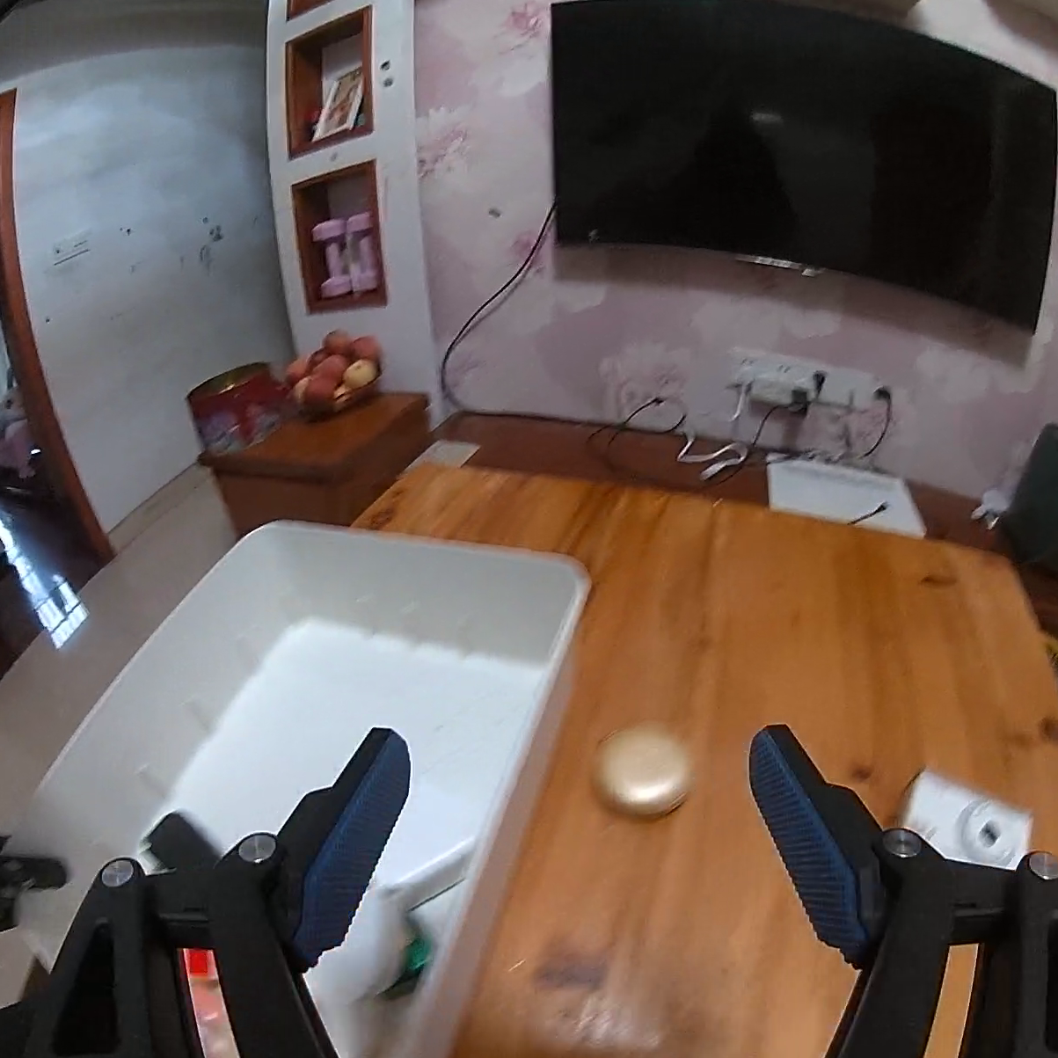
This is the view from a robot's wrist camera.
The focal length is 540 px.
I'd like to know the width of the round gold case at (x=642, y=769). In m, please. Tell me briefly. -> 0.053 meters wide.
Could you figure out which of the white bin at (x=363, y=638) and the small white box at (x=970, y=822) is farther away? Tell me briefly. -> The white bin is farther.
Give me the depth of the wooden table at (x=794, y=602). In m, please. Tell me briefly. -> Roughly 0.406 meters from the viewpoint.
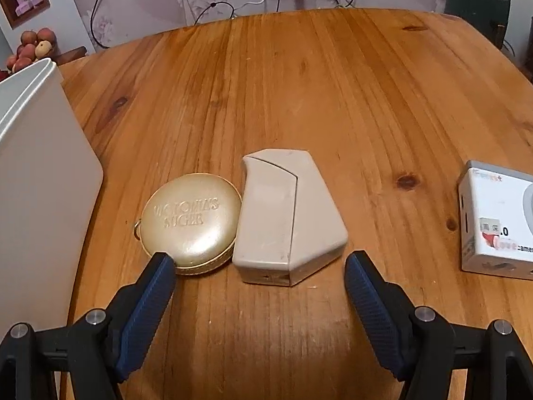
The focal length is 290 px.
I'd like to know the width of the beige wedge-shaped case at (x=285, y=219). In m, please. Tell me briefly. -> 0.044 meters wide.
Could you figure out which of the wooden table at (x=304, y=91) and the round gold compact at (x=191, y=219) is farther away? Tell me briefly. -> The wooden table is farther.
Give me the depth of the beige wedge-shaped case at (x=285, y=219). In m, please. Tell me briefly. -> Roughly 0.119 meters from the viewpoint.
